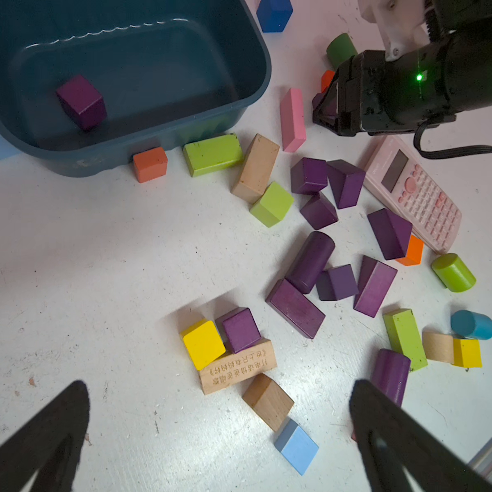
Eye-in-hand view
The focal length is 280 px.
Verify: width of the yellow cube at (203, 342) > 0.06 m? No.
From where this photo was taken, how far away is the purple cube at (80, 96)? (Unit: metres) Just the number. 0.246
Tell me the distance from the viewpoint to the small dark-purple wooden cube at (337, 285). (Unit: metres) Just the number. 0.279
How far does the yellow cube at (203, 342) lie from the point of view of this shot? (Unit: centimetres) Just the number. 23.5
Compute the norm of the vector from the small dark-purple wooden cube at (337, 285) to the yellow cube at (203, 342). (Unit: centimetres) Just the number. 14.5
